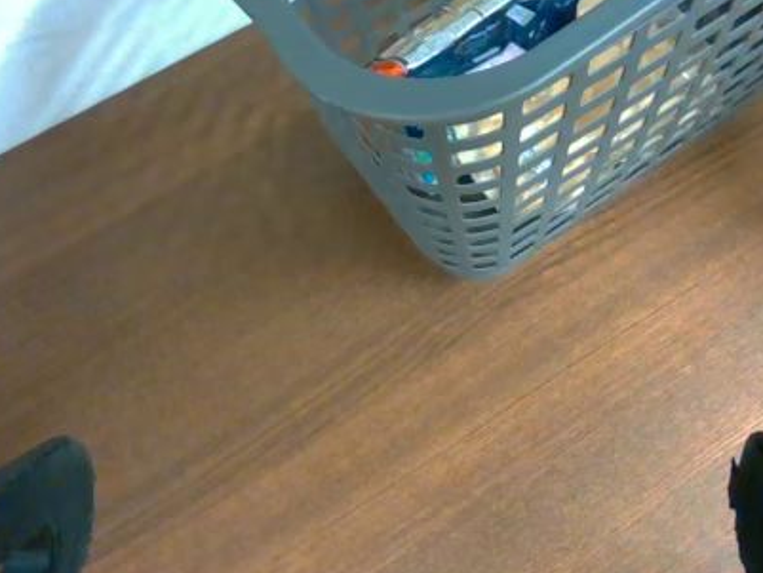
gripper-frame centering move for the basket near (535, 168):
Right: 2.1 inches; down: 1.3 inches.
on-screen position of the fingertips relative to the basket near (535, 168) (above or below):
Below.
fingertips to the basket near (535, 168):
9.9 inches.
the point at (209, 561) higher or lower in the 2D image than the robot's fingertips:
Lower.
